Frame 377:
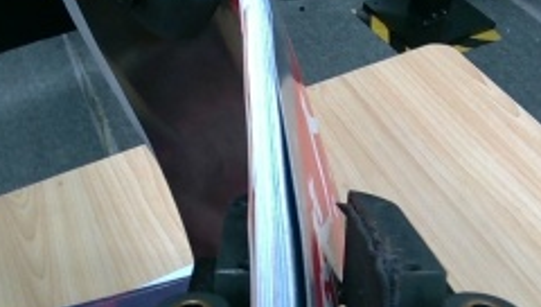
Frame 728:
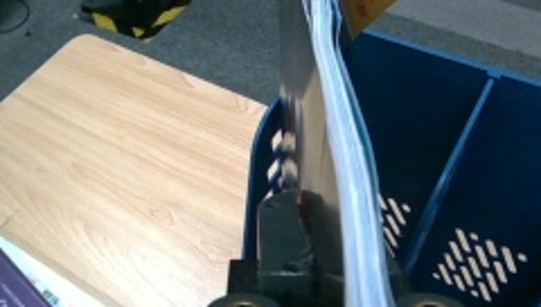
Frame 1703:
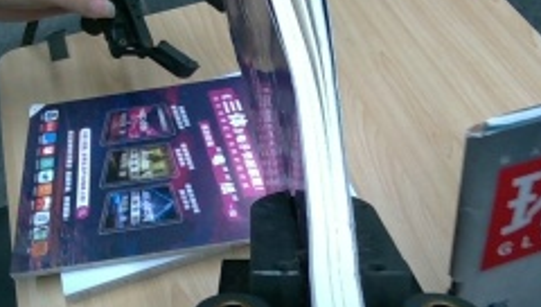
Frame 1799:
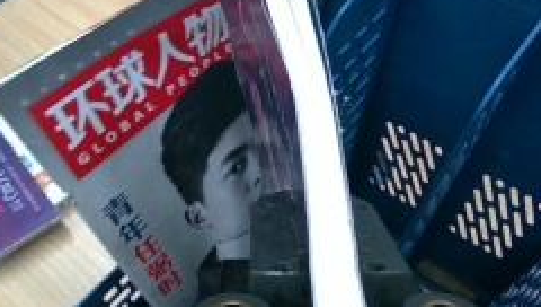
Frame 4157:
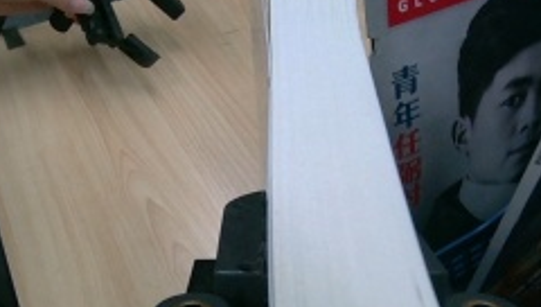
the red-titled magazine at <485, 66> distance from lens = 30.1 cm.
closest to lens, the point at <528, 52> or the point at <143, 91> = The point at <528, 52>.
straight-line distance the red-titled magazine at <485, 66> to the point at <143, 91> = 36.9 cm.
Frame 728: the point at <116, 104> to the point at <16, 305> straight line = 27.8 cm.
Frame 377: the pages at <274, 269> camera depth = 7.3 cm.
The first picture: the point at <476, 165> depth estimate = 44.6 cm.
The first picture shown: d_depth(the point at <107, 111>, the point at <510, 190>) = 94.8 cm.
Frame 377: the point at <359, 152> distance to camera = 45.7 cm.
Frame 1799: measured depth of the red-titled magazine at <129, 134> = 28.5 cm.
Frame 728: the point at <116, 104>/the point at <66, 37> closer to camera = The point at <116, 104>.
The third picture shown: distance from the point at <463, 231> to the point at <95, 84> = 46.3 cm.
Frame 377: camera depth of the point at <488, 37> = 155.4 cm.
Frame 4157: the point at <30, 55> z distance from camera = 60.2 cm.
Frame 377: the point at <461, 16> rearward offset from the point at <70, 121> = 24.1 cm.
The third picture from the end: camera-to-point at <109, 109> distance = 48.4 cm.
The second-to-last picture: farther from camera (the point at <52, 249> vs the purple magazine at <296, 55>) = The point at <52, 249>.
